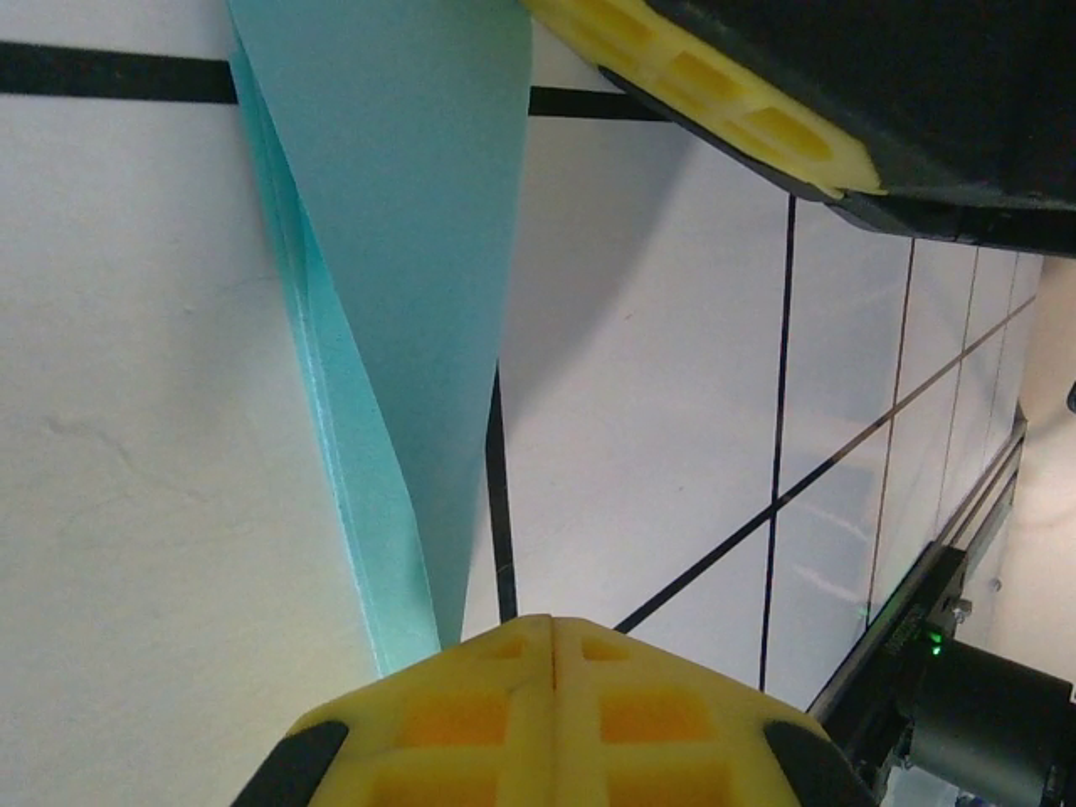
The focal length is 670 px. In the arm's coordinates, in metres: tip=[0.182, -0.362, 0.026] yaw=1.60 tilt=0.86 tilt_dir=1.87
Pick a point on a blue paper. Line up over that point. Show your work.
Blue paper: pixel (387, 108)
Spot straight below the gripper: (469, 608)
Offset right in the picture ≈ -0.011 m
Offset up in the picture ≈ 0.070 m
Picture right, in the arm's axes = (cos(yaw), sin(yaw)) = (cos(1.60), sin(1.60)) = (-0.029, 1.000)
Picture up, in the arm's axes = (-sin(yaw), cos(yaw)) = (-1.000, -0.029)
Move = offset right × picture right + offset up × picture up = -0.011 × (-0.029, 1.000) + 0.070 × (-1.000, -0.029) = (-0.070, -0.013) m
Target = tip + move = (0.182, -0.362) + (-0.070, -0.013) = (0.112, -0.375) m
Distance to move = √((-0.070)² + (-0.013)²) = 0.071 m
Lined up before the move (within 0.02 m)? 0.071 ≥ 0.02, so no
